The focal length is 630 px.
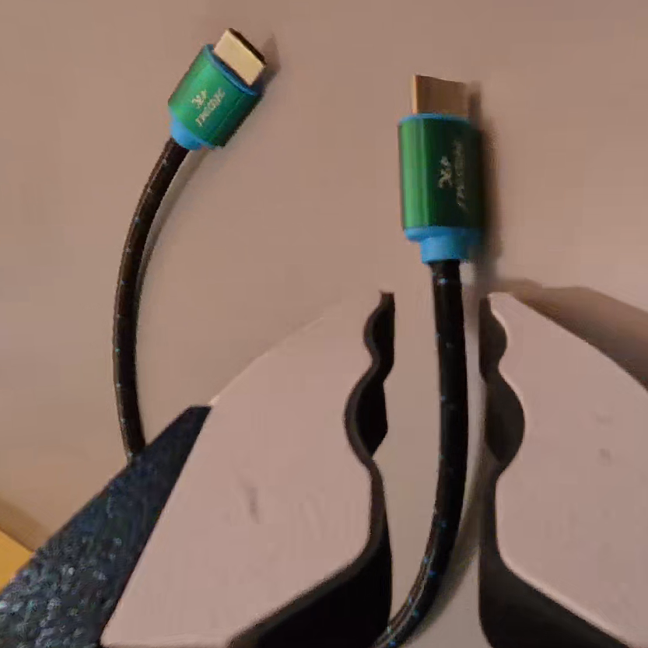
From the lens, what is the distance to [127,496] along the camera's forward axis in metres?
0.084

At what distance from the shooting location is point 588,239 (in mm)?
126

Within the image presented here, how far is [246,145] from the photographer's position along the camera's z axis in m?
0.213

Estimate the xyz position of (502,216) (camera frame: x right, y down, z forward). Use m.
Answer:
(0.043, -0.024, 0.142)

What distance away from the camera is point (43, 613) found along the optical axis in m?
0.071

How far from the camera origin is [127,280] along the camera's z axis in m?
0.260

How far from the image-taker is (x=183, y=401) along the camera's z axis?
247 mm

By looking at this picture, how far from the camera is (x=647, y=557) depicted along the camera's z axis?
65mm

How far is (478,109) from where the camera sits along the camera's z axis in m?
0.146

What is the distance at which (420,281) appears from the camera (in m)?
0.161
